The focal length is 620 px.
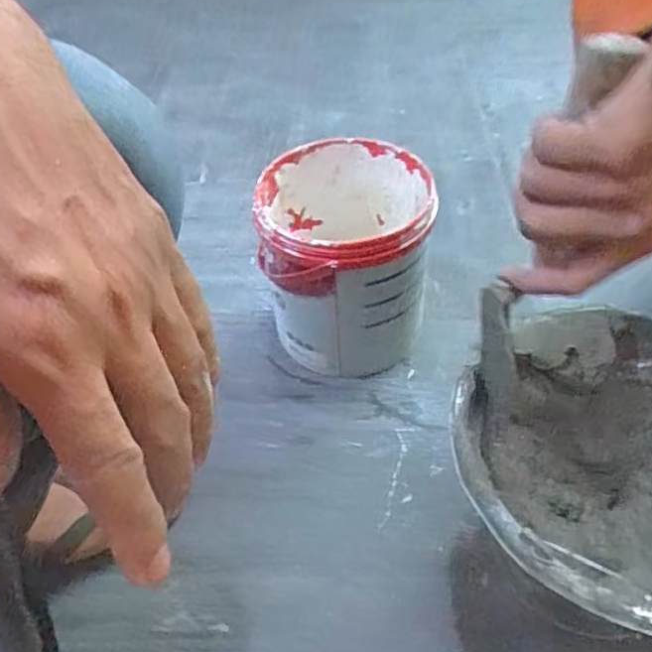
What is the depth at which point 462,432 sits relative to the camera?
43.2 cm

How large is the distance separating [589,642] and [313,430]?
308 millimetres

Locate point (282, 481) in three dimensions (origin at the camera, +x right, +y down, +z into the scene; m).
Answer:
(-0.043, 0.154, 0.609)

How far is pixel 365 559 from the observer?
1.796 ft

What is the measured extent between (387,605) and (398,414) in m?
0.196

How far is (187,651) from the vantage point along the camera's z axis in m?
0.504

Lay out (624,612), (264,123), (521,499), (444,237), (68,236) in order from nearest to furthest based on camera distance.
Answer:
1. (68,236)
2. (624,612)
3. (521,499)
4. (444,237)
5. (264,123)

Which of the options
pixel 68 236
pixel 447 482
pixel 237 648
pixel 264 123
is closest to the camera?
pixel 68 236

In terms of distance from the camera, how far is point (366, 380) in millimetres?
677

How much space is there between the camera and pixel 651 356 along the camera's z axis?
501 millimetres

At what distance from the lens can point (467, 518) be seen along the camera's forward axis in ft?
1.875

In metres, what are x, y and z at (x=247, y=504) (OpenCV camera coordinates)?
(-0.076, 0.173, 0.595)

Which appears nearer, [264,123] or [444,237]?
[444,237]

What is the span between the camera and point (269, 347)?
2.379ft

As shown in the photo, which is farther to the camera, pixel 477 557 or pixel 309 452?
pixel 309 452

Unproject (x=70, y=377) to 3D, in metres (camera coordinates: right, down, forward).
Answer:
(-0.072, 0.014, 0.173)

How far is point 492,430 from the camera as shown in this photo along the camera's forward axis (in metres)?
0.490

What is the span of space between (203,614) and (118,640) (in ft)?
0.234

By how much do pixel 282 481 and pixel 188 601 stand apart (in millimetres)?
138

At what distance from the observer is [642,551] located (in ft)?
1.429

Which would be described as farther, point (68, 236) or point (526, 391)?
point (526, 391)

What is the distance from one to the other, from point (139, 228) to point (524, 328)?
0.377m

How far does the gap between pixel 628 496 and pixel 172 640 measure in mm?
381
